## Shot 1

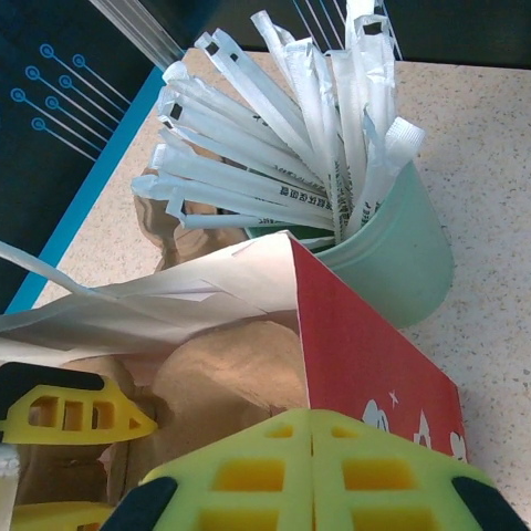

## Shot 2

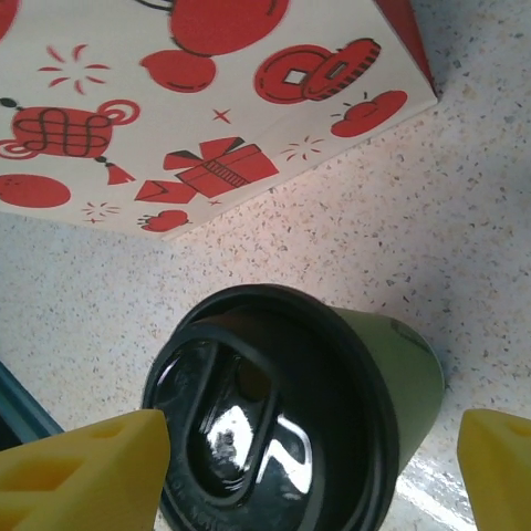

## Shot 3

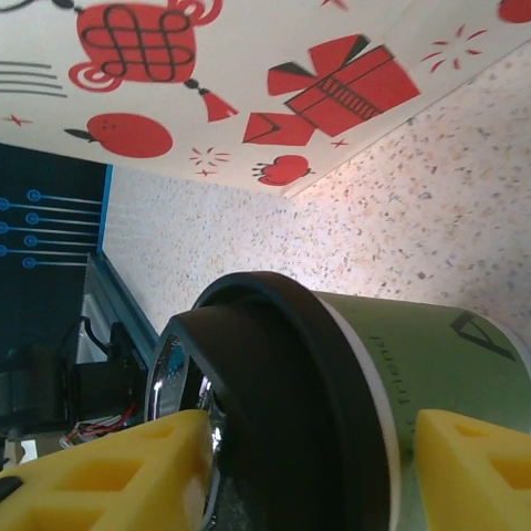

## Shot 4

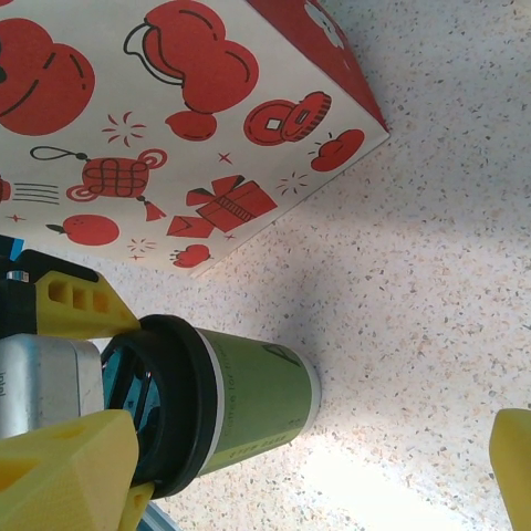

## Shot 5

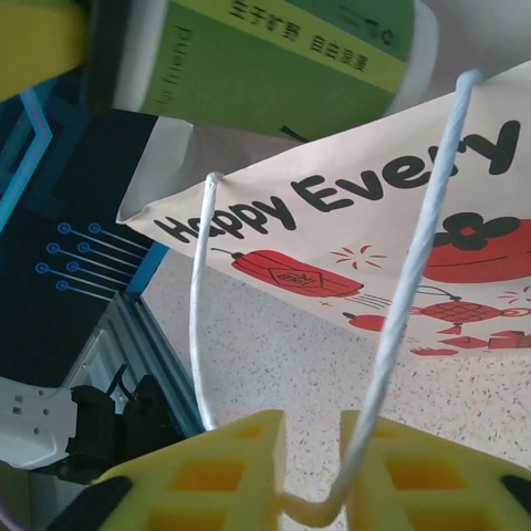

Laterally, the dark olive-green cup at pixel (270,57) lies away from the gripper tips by 1.3 centimetres to the left.
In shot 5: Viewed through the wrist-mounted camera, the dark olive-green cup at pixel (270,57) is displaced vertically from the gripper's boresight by 7.2 centimetres up.
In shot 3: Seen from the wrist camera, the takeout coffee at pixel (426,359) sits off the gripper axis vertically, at 0.3 centimetres up.
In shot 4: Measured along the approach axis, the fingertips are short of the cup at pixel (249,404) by 9.6 centimetres.
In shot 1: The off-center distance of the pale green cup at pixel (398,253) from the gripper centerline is 5.4 centimetres to the right.
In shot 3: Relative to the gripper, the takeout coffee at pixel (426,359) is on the right.
